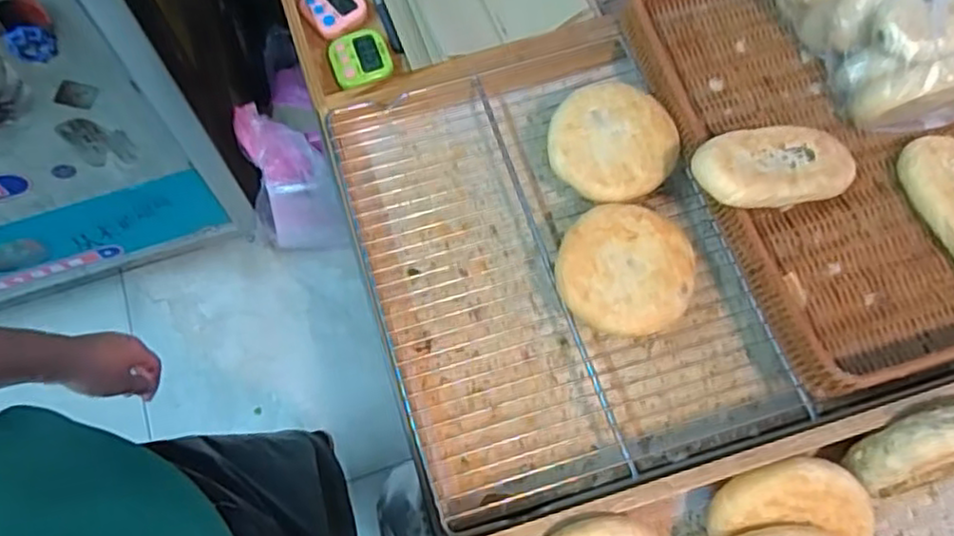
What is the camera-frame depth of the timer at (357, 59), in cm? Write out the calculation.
Edge pixels: (331, 70), (391, 49)
Physical span parallel to the image plane ~ 6.6 cm
Span in pixels = sqrt((391 - 331)**2 + (70 - 49)**2) = 64 px
Focal length ~ 680 px
Distance = focal length * physical span / span in pixels = 680 * 6.6 / 64 = 70.1 cm
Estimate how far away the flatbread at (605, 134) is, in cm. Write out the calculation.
Edge pixels: (546, 141), (680, 141)
Physical span parallel to the image plane ~ 11.6 cm
Span in pixels = 680 - 546 = 134 px
Distance = focal length * physical span / span in pixels = 680 * 11.6 / 134 = 58.9 cm
